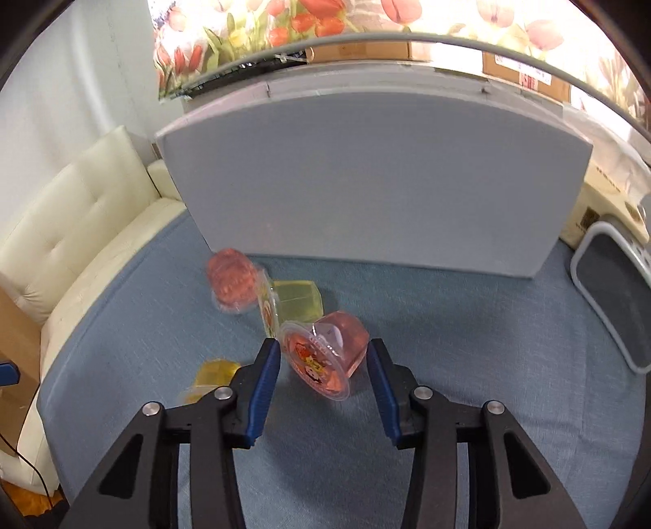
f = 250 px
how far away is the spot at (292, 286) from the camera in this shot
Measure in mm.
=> 134 mm.
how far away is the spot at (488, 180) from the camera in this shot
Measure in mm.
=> 103 mm.
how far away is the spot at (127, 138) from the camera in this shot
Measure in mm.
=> 745 mm.
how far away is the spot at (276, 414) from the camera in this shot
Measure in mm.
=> 121 mm.
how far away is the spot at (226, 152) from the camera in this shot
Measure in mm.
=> 127 mm.
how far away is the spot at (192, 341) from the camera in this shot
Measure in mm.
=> 157 mm.
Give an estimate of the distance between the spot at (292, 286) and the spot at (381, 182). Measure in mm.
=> 74 mm.
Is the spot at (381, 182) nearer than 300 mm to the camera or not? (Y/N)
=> Y.
